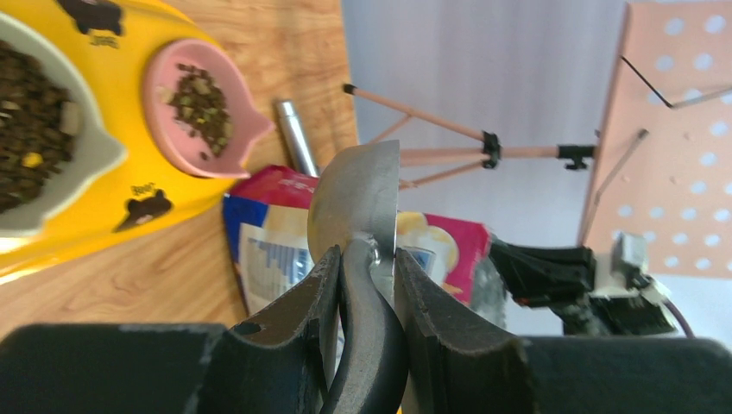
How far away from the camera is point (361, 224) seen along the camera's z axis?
15.3cm

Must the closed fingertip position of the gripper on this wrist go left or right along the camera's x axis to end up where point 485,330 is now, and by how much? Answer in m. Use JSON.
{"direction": "right", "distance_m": 0.023}

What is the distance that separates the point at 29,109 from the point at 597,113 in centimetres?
86.4

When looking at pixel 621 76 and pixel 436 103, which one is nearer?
pixel 621 76

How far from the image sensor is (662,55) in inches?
18.95

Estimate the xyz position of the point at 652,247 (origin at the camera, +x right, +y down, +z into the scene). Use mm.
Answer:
(450, 60, 595)

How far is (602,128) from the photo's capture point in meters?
0.533

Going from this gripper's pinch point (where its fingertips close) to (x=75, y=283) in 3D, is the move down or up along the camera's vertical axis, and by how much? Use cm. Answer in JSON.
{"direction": "down", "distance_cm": 4.1}

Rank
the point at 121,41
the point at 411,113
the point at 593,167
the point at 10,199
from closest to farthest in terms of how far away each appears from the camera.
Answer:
the point at 10,199 < the point at 121,41 < the point at 593,167 < the point at 411,113

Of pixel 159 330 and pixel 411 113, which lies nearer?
pixel 159 330

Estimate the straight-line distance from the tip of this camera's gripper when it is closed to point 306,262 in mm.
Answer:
265

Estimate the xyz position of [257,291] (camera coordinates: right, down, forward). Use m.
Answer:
(-0.131, 0.093, 0.424)

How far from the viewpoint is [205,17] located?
1.362 feet

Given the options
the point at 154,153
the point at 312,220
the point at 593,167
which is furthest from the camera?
the point at 593,167

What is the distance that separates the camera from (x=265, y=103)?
523 mm

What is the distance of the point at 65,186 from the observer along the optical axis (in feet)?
0.821

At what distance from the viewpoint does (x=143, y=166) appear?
0.997 feet

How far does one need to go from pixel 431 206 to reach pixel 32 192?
0.803 metres

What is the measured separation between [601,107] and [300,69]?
0.596m

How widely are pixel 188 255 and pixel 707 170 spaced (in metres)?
0.701

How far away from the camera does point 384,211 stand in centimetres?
15.2

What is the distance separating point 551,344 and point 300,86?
2.059 ft

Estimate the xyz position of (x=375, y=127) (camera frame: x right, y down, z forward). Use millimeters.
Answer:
(5, -194, 870)

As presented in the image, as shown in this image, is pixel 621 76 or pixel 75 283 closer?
pixel 75 283

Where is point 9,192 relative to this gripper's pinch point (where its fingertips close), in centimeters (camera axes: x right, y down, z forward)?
(-22.7, -2.9, 8.3)

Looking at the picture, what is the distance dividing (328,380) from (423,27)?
82.0 cm

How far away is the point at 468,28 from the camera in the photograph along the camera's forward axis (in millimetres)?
756
